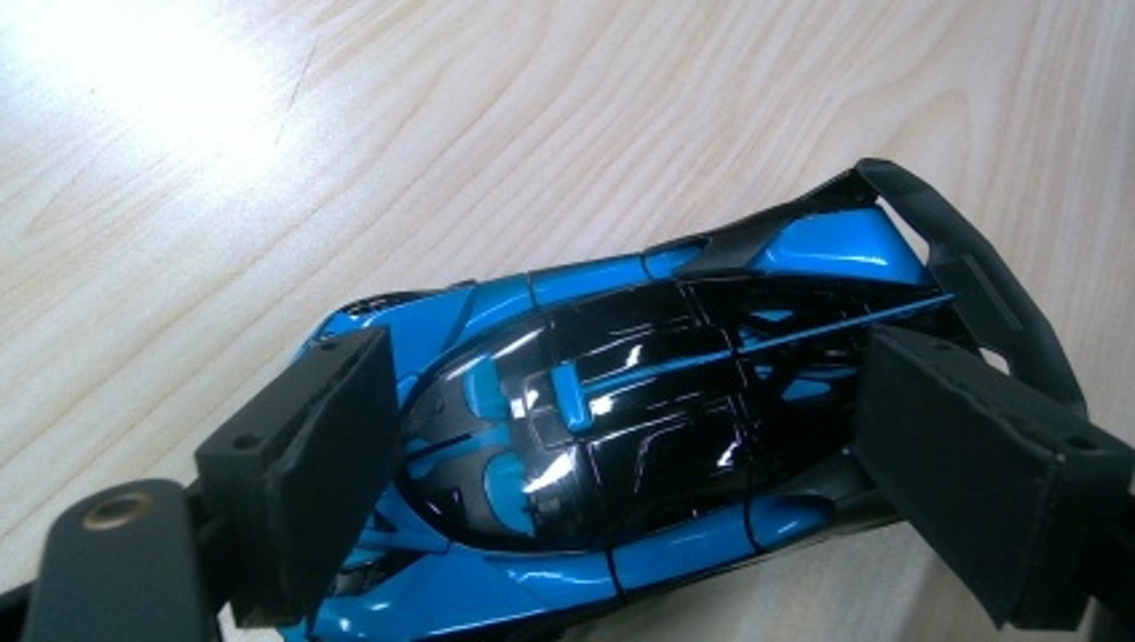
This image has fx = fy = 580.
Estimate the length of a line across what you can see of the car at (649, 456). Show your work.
Actual span: about 6.2 cm
Endpoints: (595, 260), (684, 583)
Span in pixels = sqrt((684 - 595)^2 + (583 - 260)^2) = 335 px
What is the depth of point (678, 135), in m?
0.17
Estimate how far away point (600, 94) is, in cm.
17.6
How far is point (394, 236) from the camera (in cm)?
14.9
